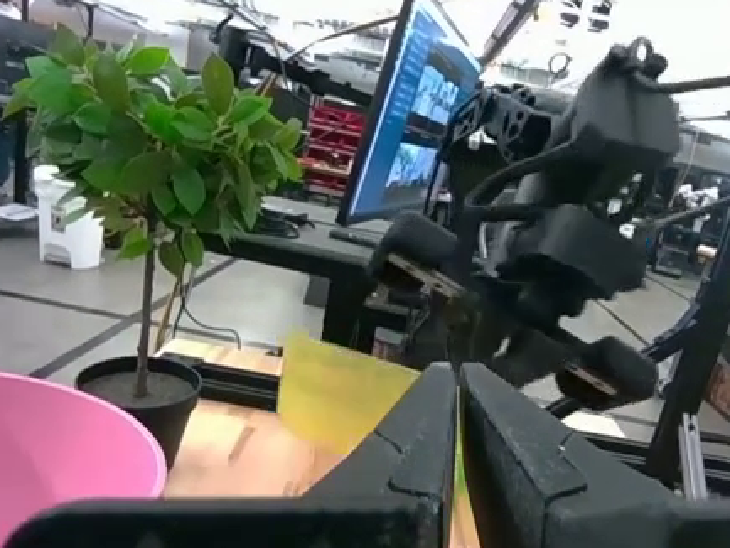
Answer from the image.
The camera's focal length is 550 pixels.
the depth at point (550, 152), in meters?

0.326 m

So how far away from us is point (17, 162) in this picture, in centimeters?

435.1 cm

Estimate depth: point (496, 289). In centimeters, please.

31.6 cm

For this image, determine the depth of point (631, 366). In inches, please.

12.3 in

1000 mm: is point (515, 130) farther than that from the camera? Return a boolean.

False

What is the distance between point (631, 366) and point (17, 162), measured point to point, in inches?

196.2 in

